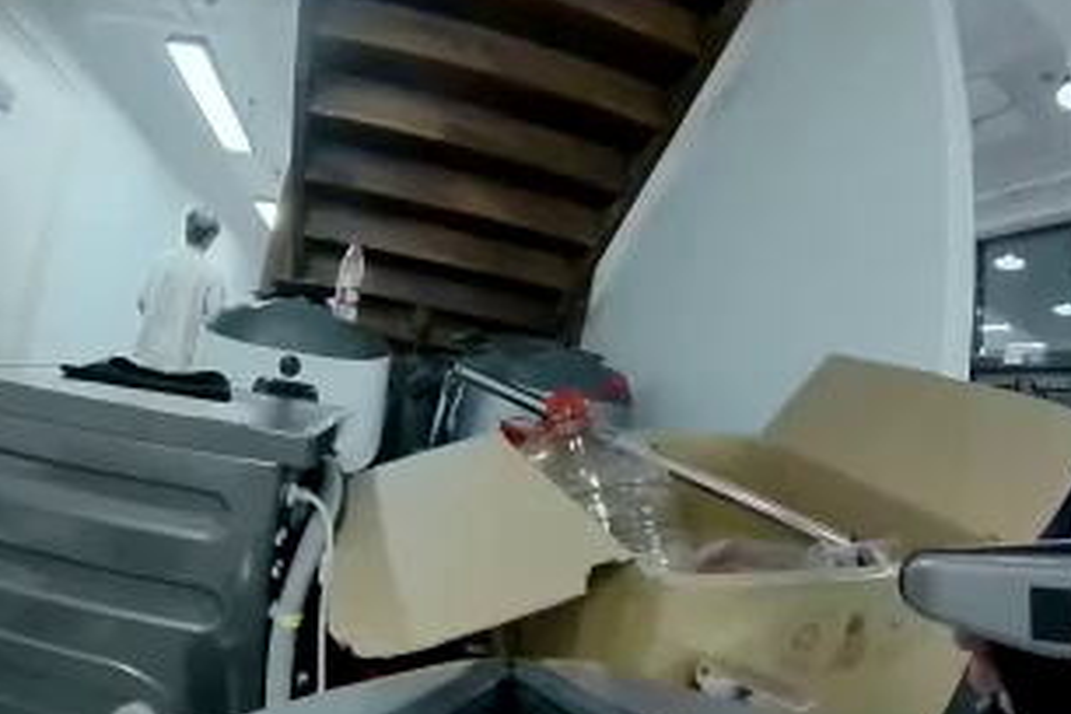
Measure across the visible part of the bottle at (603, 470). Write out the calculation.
Physical span ≈ 28.1 cm
Opposite edges: (546, 417), (681, 544)
Apparent span = √((681 - 546)² + (544 - 417)²) = 185 px
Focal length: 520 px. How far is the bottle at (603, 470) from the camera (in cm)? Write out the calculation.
Distance from the camera = focal length · physical span / apparent span = 520 · 28.1 / 185 = 79.0 cm
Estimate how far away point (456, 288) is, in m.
2.42
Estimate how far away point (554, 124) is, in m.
1.78
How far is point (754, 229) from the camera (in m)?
1.43
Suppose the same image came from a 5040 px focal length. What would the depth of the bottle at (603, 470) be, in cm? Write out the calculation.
Distance from the camera = focal length · physical span / apparent span = 5040 · 28.1 / 185 = 765.5 cm
